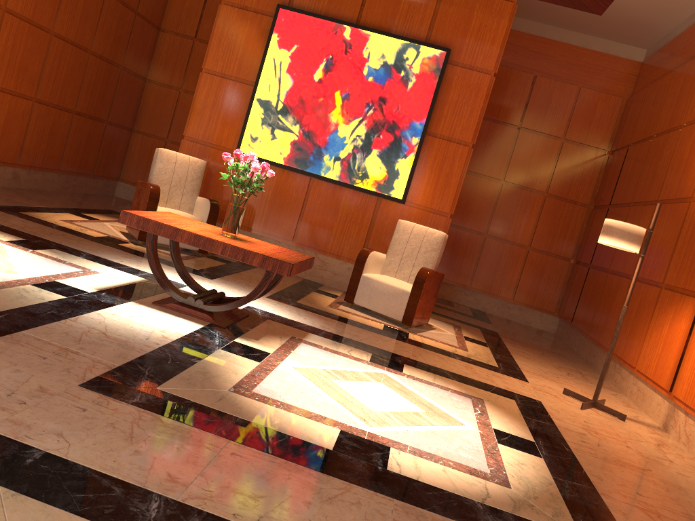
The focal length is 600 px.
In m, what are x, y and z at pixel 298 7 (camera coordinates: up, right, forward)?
(2.56, -0.54, 6.74)

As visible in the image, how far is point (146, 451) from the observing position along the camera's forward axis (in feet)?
6.69

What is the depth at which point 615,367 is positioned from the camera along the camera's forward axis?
601 cm

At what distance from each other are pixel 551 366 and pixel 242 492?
462 centimetres

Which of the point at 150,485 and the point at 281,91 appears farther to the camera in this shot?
the point at 281,91

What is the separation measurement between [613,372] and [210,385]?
4.66m

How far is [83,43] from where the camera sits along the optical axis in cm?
755

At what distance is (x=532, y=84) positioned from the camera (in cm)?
856

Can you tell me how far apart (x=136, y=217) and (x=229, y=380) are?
142 cm

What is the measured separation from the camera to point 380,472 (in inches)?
95.1

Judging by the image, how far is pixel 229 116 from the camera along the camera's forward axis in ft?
22.6

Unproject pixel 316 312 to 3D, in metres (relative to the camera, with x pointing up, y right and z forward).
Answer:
(-0.65, -0.27, 5.17)

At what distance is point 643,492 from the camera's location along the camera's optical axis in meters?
3.11

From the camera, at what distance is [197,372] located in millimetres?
2913

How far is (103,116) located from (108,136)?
0.36 metres

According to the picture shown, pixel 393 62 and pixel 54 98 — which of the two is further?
pixel 54 98

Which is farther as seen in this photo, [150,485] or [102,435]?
[102,435]

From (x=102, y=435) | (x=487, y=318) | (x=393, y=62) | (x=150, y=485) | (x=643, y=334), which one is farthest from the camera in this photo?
(x=487, y=318)

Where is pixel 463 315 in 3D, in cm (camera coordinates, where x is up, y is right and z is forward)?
(-101, 147, 766)

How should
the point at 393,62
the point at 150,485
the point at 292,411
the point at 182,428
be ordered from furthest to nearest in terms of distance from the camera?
the point at 393,62
the point at 292,411
the point at 182,428
the point at 150,485

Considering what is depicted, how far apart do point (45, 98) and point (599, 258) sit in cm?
700

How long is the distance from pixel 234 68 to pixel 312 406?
4.91 m

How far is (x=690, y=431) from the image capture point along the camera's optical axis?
426 centimetres
